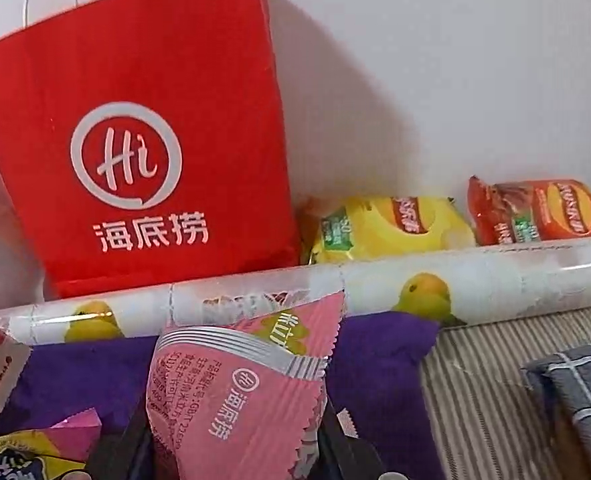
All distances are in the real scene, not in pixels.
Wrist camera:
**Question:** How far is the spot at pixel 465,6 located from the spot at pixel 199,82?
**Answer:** 274 mm.

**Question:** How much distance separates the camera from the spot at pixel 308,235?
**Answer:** 364 mm.

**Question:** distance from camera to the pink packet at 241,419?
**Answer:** 78 mm.

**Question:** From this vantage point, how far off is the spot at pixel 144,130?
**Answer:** 261 mm.

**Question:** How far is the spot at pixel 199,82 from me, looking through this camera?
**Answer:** 249 mm.

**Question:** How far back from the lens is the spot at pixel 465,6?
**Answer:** 330 mm.

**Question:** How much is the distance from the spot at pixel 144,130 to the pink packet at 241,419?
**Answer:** 233 mm.

